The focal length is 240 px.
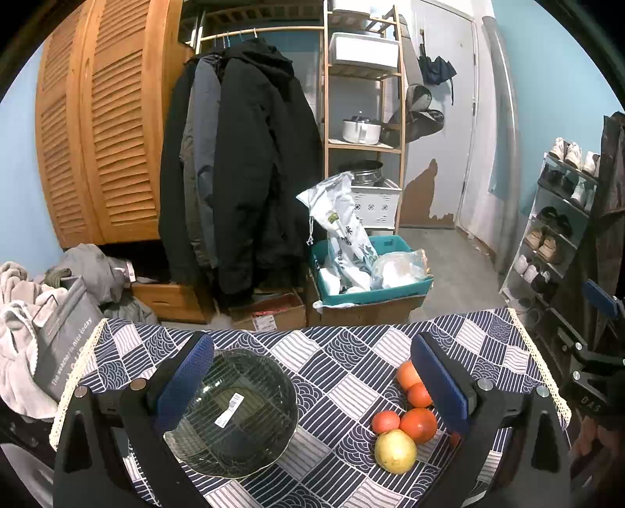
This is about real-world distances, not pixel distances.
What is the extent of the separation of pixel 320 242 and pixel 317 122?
1.853ft

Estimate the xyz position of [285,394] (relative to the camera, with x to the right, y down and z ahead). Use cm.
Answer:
(-4.2, 21.4, 35.0)

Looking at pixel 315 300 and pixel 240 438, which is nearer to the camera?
pixel 240 438

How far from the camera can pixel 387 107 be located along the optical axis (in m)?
0.880

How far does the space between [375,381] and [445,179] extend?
5.703 ft

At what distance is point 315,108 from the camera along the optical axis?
0.913 meters

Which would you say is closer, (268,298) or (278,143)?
(278,143)

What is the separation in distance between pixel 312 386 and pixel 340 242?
0.400 metres

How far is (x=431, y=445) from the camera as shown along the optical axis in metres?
0.279

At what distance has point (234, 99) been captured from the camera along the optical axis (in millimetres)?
477

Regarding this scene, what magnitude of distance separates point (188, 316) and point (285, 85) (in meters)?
0.954

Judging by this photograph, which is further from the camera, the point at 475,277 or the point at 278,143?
the point at 475,277

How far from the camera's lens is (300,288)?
954 millimetres

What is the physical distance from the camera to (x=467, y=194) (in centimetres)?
160.0

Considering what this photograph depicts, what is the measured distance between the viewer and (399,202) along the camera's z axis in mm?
830

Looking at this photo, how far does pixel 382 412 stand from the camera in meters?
0.318

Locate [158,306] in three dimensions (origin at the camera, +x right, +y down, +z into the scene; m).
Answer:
(-0.647, 0.184, 0.863)

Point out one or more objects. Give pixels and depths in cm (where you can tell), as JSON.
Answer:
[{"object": "patterned tablecloth", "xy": [344, 360], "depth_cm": 43.3}, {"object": "glass bowl", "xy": [234, 414]}]
